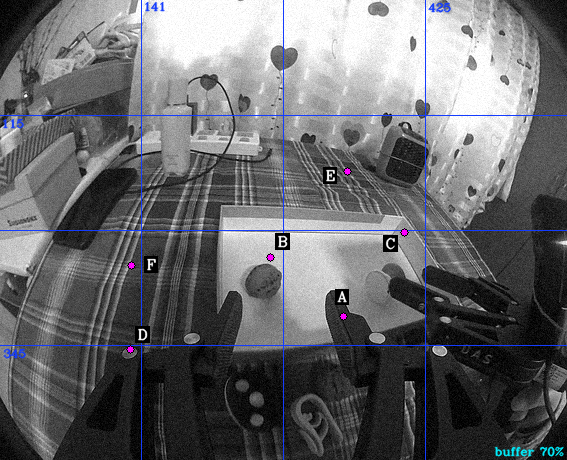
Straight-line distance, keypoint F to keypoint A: twenty centimetres.
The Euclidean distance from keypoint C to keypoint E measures twenty-one centimetres.
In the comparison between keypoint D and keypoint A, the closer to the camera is keypoint D.
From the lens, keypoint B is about twenty-two centimetres away.
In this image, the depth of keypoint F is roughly eighteen centimetres.
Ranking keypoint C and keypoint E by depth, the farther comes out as keypoint E.
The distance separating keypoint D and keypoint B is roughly seventeen centimetres.
